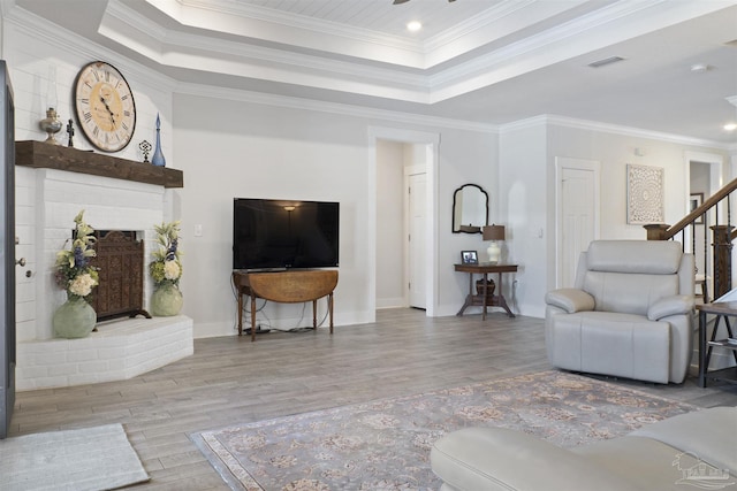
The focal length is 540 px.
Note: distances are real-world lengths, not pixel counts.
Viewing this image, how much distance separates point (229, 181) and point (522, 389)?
11.2ft

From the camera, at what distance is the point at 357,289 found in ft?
20.0

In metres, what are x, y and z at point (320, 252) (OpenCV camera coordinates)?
(-0.49, 0.07, 5.60)

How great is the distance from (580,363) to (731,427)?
2.32 metres

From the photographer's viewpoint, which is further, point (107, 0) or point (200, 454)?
point (107, 0)

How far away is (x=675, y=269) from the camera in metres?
3.86

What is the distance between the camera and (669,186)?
8.01 meters

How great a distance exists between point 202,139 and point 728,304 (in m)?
4.53

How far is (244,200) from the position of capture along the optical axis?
520 cm

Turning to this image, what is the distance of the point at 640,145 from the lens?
7.63 meters

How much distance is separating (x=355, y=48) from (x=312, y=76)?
19.2 inches

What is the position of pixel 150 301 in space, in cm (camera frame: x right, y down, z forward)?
(-185, 48, 459)

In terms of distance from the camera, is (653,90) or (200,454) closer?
(200,454)

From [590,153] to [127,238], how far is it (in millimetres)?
5667

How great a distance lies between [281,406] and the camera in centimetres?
309

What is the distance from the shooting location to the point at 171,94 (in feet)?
16.6

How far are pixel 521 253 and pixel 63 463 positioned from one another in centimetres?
574

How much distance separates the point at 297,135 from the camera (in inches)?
226

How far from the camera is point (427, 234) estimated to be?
6793 millimetres

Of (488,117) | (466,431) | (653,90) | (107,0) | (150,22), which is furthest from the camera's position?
(488,117)

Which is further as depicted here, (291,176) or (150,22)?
(291,176)

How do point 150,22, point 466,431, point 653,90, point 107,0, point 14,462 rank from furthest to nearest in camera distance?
point 653,90, point 150,22, point 107,0, point 14,462, point 466,431

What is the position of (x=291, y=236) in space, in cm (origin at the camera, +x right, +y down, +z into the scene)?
(-77, -9, 543)
